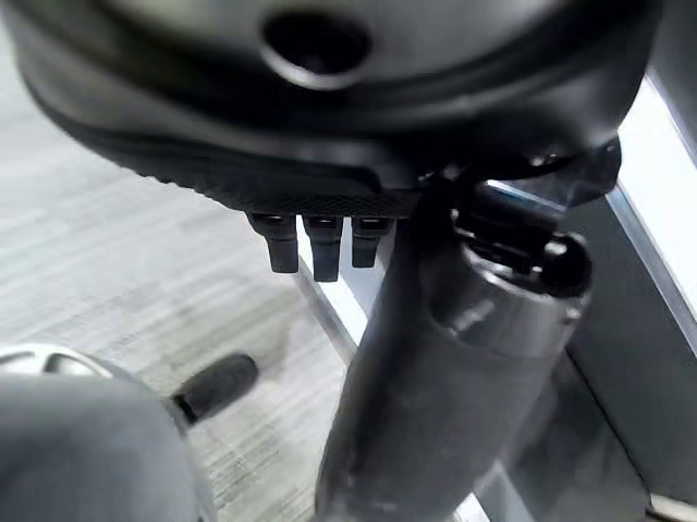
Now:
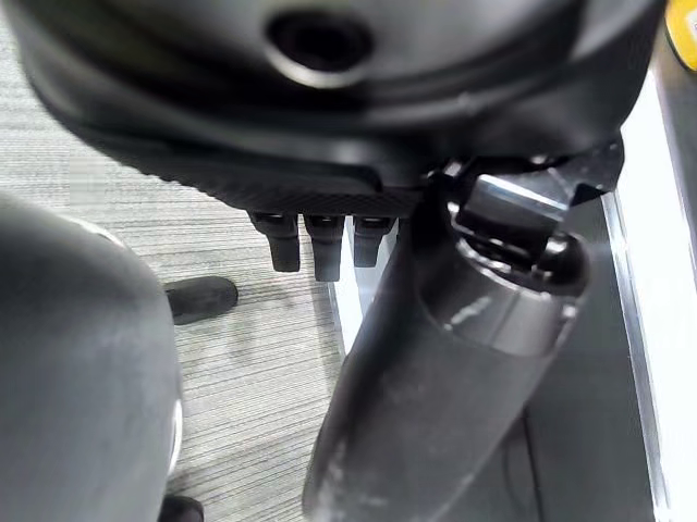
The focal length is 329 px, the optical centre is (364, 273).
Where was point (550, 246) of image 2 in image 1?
on the gripper
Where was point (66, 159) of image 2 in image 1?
[40, 304]
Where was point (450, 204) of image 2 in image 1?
on the gripper
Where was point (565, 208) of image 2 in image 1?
on the gripper
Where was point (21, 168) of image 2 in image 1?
[2, 331]
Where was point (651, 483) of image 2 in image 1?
out of view
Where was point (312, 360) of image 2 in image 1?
hidden
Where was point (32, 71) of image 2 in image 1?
on the gripper
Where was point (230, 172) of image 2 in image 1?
on the gripper
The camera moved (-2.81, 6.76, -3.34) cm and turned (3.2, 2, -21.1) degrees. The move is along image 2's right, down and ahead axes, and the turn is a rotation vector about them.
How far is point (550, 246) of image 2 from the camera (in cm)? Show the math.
In image 1: it moves with the camera, so can't triangulate
Estimated depth ≈ 6.2 cm
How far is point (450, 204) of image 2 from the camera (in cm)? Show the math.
In image 1: it moves with the camera, so can't triangulate
Estimated depth ≈ 6.2 cm
